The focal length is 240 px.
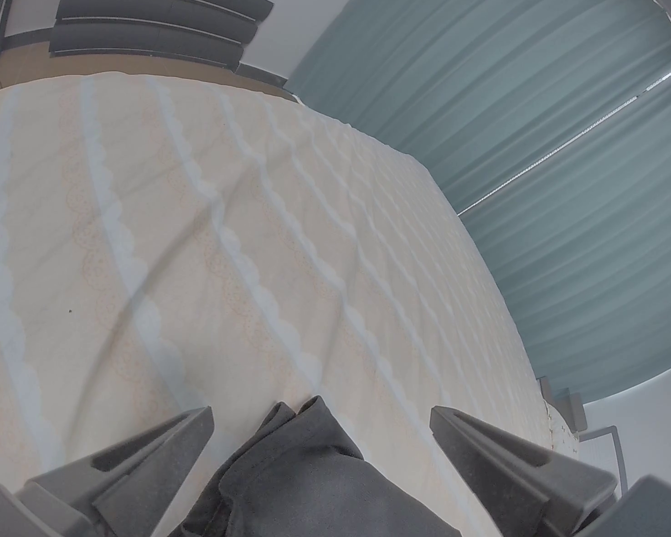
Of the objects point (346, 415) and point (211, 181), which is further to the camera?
point (211, 181)

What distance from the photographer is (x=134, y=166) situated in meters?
0.14

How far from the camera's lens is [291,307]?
0.18 metres

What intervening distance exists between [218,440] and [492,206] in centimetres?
162.6

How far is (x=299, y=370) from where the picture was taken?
0.16m

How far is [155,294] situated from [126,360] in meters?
0.04

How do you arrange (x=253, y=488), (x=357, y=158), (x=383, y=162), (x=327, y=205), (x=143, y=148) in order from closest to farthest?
(x=253, y=488) < (x=143, y=148) < (x=327, y=205) < (x=357, y=158) < (x=383, y=162)

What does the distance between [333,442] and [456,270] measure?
550 millimetres

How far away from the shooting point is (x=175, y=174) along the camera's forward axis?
0.16 m

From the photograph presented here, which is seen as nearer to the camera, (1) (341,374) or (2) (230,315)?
(2) (230,315)

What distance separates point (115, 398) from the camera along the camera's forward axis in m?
0.08

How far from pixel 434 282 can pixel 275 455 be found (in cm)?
38.7

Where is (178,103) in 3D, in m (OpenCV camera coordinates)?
(-0.165, -0.186, 0.198)

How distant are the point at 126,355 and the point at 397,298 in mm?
280

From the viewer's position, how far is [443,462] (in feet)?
0.69

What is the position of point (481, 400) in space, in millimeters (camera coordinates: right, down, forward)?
(271, 230, 352)

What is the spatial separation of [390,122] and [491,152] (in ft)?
2.22

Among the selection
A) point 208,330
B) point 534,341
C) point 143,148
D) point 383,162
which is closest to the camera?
point 208,330

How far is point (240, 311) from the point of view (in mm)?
150

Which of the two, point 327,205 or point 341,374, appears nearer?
point 341,374

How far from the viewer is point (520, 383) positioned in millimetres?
656

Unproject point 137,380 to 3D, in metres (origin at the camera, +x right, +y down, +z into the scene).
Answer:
(-0.101, 0.055, 0.088)

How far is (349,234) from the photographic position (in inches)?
11.69
